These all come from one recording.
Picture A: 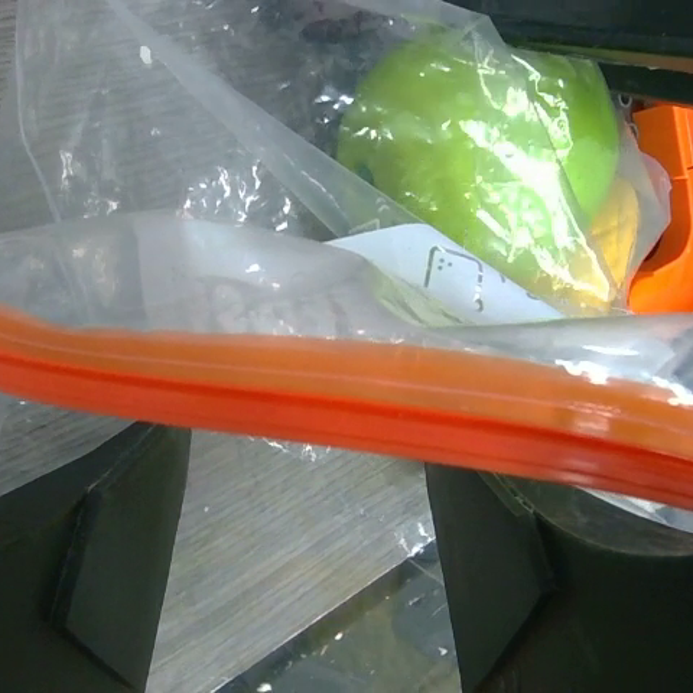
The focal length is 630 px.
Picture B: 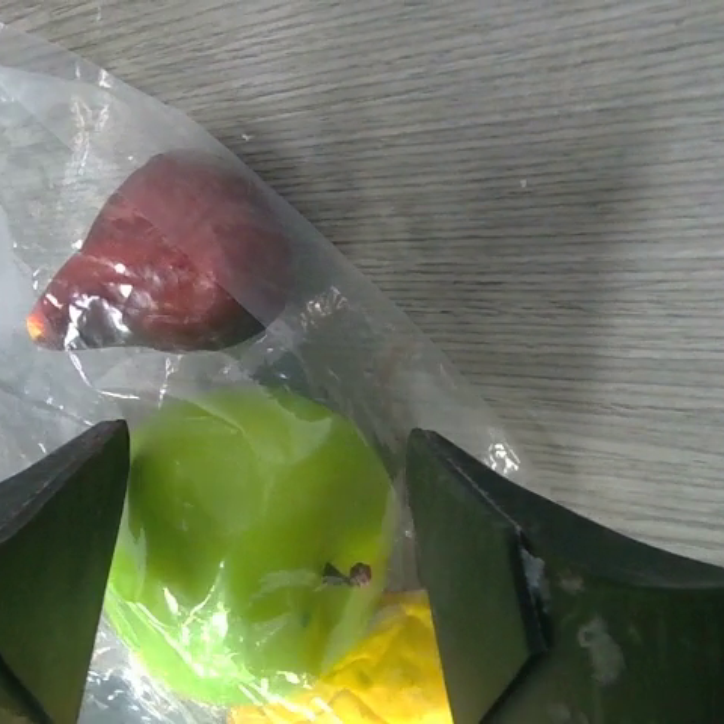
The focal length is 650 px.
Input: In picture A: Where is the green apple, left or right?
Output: right
